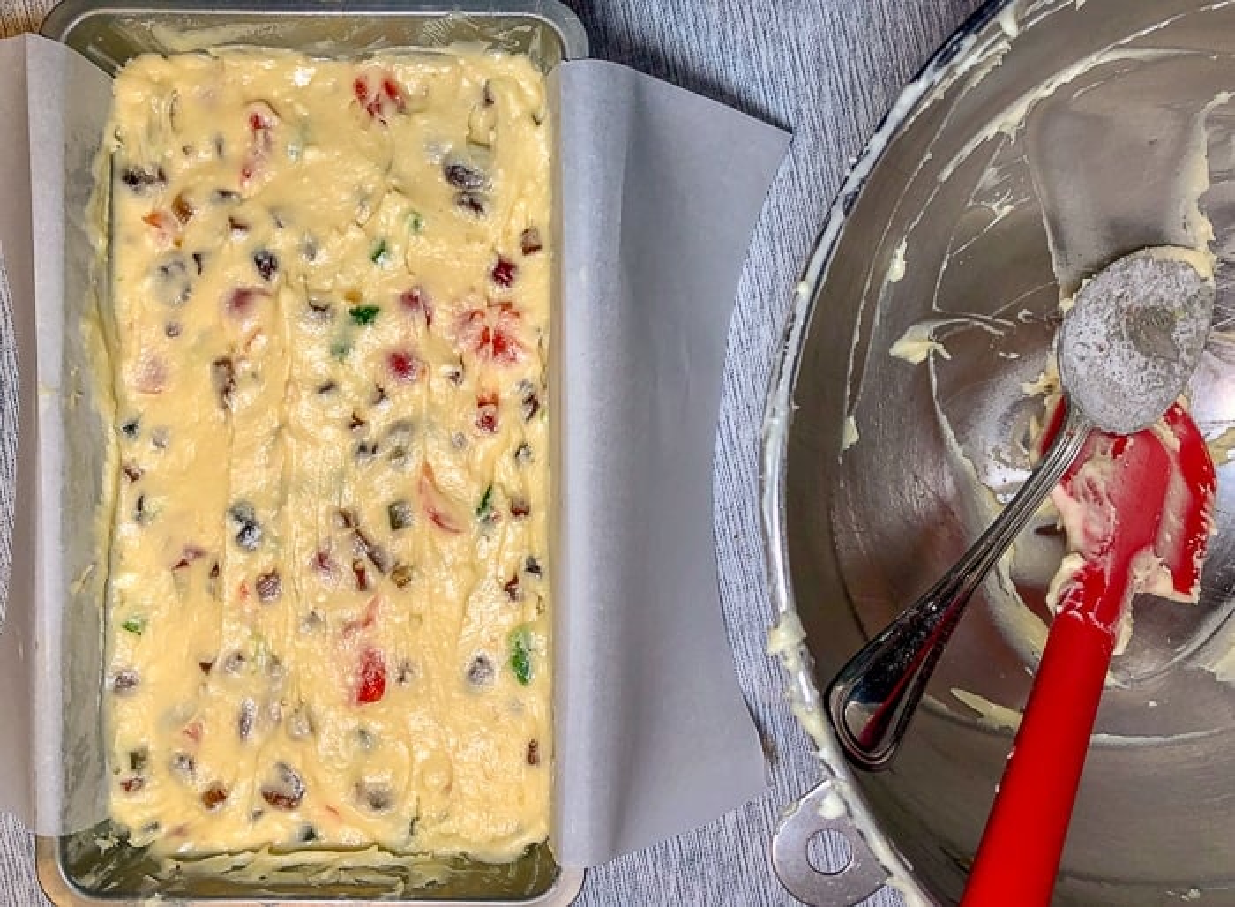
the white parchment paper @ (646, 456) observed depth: 58.4 cm
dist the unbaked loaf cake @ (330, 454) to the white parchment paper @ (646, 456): 9.6 cm
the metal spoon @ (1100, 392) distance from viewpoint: 52.6 cm
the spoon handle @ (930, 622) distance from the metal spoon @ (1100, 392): 8.7 cm
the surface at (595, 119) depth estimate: 55.7 cm
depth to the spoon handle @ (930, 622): 49.0 cm
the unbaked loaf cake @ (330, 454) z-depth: 58.7 cm
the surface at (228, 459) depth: 58.5 cm
